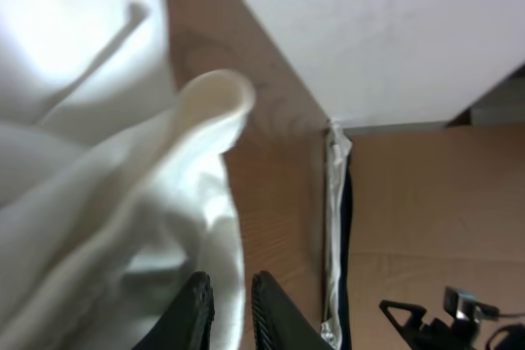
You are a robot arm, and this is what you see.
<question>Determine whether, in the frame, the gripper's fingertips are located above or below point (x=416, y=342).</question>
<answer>above</answer>
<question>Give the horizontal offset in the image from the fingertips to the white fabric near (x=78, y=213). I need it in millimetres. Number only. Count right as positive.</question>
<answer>-54</answer>
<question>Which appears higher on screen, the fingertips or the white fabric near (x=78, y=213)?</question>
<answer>the white fabric near (x=78, y=213)</answer>
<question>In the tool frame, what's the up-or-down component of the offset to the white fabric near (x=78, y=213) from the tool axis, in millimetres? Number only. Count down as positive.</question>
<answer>-11</answer>
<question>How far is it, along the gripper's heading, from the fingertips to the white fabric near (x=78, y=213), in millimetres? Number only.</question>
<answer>24</answer>
